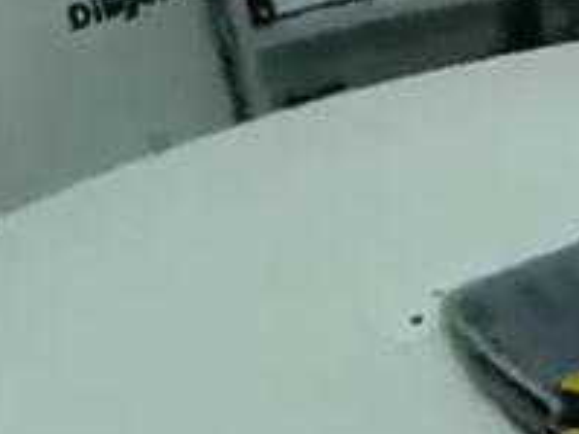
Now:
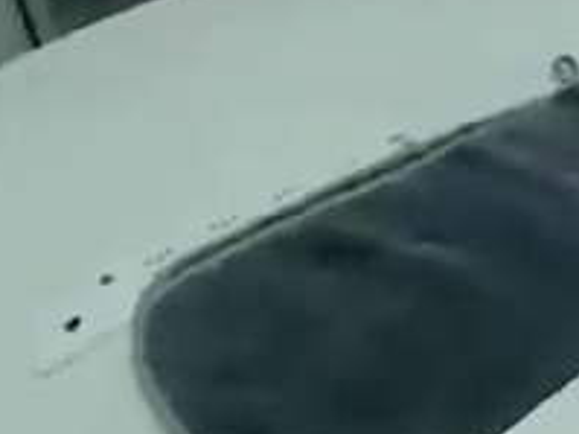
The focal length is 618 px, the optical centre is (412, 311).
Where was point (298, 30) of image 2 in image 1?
[524, 128]
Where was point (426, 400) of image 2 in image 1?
out of view
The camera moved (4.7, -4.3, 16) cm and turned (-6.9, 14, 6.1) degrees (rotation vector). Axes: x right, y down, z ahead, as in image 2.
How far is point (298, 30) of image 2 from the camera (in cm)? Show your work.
In image 1: (524, 128)
Lens distortion: too large to triangulate
Depth by eye: about 58.6 cm
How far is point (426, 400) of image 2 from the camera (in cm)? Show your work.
In image 1: out of view, so can't triangulate
Depth by eye: about 24.4 cm
